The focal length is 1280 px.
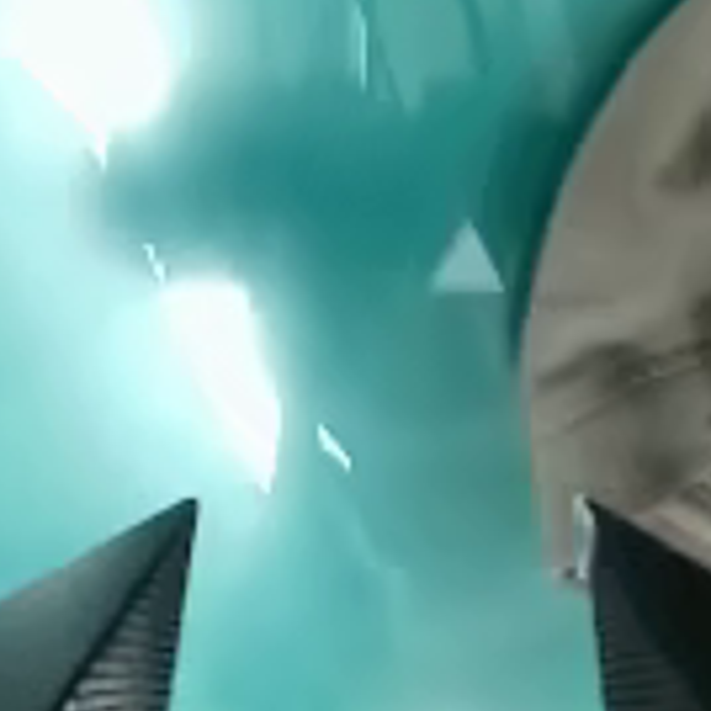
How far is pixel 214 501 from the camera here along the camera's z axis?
0.748 feet

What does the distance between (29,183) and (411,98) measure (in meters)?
0.063

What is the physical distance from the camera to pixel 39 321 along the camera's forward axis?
0.215 m

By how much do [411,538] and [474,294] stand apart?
0.157 feet

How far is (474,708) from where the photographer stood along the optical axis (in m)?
0.246

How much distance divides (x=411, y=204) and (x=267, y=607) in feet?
0.263

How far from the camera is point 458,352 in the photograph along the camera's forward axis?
0.219 m

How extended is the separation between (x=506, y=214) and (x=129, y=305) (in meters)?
0.065

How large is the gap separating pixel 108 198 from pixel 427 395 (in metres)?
0.063

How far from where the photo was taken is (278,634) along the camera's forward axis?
0.238 metres

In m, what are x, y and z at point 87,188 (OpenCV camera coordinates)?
(-0.043, -0.027, 0.208)

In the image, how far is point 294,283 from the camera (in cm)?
21.4

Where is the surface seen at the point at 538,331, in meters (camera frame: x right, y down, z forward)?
(0.031, -0.004, 0.212)

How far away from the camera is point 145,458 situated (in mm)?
225

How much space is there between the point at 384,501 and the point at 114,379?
5.2 cm

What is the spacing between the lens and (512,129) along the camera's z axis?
20.5 cm

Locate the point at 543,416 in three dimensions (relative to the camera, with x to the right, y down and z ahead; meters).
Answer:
(0.032, 0.010, 0.215)

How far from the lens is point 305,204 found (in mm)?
209
